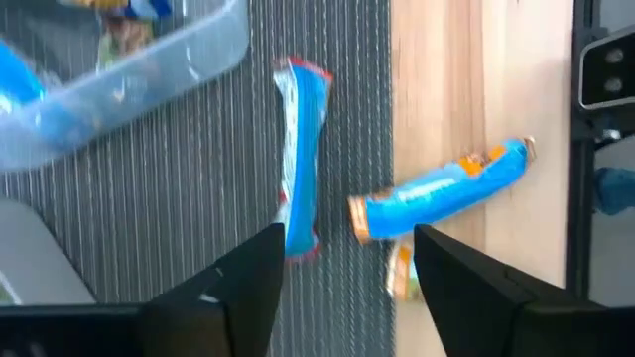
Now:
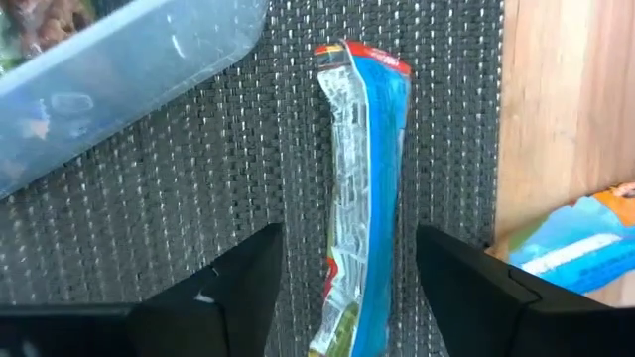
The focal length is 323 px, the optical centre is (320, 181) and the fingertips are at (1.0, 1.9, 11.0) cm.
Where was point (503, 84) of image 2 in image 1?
[393, 90]
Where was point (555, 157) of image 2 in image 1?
[430, 136]
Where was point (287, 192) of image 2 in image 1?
[256, 151]
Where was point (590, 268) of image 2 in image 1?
[452, 201]
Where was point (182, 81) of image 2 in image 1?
[197, 79]
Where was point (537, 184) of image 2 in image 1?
[419, 152]
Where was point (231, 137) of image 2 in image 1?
[224, 115]
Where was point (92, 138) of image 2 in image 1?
[142, 110]
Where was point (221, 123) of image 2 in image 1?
[219, 107]
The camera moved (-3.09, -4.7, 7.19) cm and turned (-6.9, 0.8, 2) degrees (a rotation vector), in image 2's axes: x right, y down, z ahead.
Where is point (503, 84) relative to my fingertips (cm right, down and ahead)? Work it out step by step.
Same point in image 1: (393, 90)
Lens distortion: small
Without the rotation = (393, 90) rotated by (6.9, -0.8, -2) degrees = (387, 44)
Disparity in x = 387 - 503 = -116 px
Pixels from centre = 387 - 320 = 67 px
Depth = (focal length * move right - pixels from centre * move ahead) / disparity = (323 * (-3.09) - 67 * 7.19) / (-116) = (-998.07 - 481.73) / (-116) = -1479.8 / (-116) = 12.8 cm
Right of the camera ≈ 7.4 cm
Down from the camera ≈ -3.9 cm
From the fingertips = (right, down, depth) - fingertips = (7.4, -3.9, 12.8) - (1.0, 1.9, 11.0) = (6.4, -5.8, 1.8) cm
Would closing now pinch that exact spot? no
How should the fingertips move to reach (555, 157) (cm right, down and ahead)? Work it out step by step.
Same point in image 1: (430, 136)
Lens distortion: small
Without the rotation = (430, 136) rotated by (6.9, -0.8, -2) degrees = (425, 92)
Disparity in x = 425 - 555 = -130 px
Pixels from centre = 425 - 320 = 105 px
Depth = (focal length * move right - pixels from centre * move ahead) / disparity = (323 * (-3.09) - 105 * 7.19) / (-130) = (-998.07 - 754.95) / (-130) = -1753.02 / (-130) = 13.5 cm
Right of the camera ≈ 10.0 cm
Down from the camera ≈ -1.0 cm
From the fingertips = (right, down, depth) - fingertips = (10.0, -1.0, 13.5) - (1.0, 1.9, 11.0) = (9.0, -2.9, 2.5) cm
Would closing now pinch that exact spot? no
